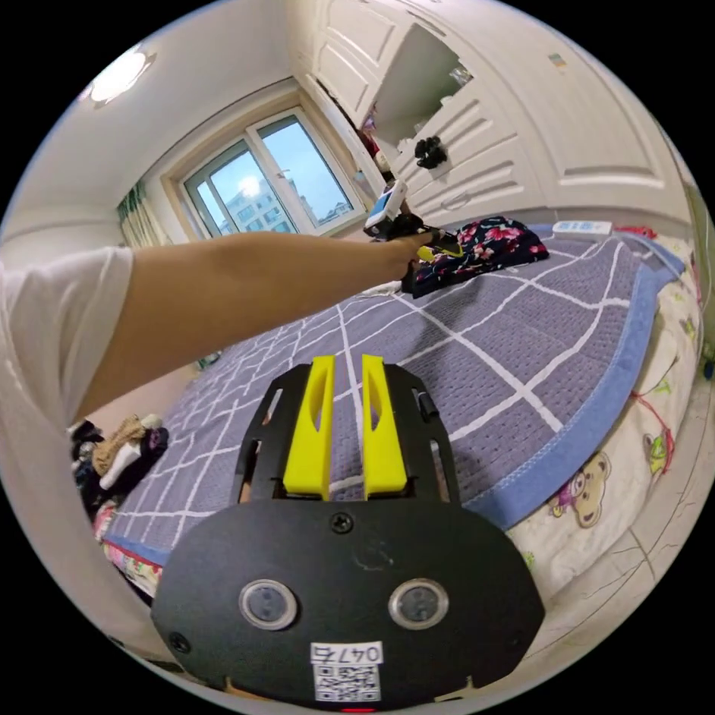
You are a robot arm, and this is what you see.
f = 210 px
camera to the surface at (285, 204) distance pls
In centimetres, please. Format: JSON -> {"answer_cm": 190.8}
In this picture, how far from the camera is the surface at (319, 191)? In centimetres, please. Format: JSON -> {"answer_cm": 192.7}
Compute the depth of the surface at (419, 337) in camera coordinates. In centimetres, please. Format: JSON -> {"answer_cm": 41.7}
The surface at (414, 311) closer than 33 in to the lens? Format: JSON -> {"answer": true}
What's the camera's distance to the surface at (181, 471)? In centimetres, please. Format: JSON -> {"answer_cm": 43.4}
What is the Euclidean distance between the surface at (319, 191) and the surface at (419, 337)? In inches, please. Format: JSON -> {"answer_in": 94.8}
